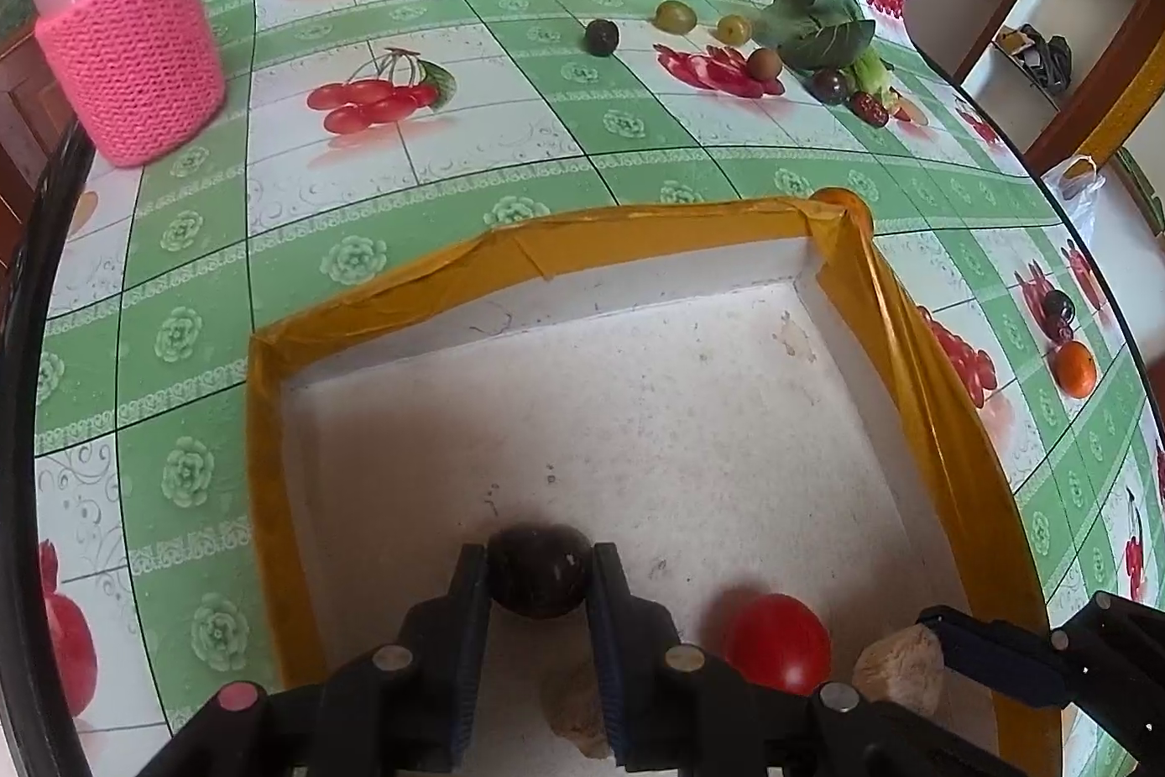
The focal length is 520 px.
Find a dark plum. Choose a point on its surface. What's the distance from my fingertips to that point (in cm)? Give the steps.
Where the fingertips would meet: at (533, 560), depth ≈ 13.1 cm
Dark plum: at (540, 570), depth ≈ 11.5 cm
Ahead = object depth − fingertip depth = 11.5 − 13.1 = -1.6 cm
Right of the fingertips ≈ 0.1 cm
Down from the fingertips ≈ -0.2 cm
Straight-line distance = √(ahead² + right² + down²) = √((-1.6)² + 0.1² + (-0.2)²) = 1.6 cm
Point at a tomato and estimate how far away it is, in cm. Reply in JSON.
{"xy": [779, 641], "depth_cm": 10.6}
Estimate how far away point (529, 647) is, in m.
0.123
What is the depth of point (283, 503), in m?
0.107
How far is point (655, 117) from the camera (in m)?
0.207
